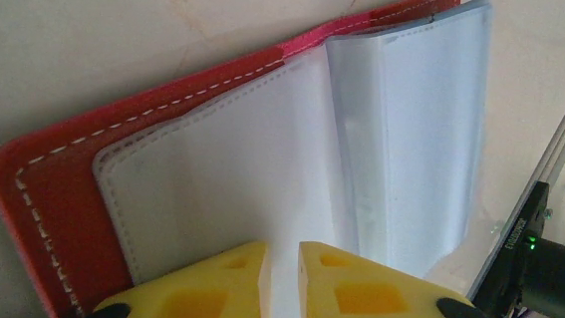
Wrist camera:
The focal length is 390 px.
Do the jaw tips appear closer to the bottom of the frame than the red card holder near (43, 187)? yes
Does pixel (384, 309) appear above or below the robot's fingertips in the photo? below
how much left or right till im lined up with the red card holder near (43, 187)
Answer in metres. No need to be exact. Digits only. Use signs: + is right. -0.04
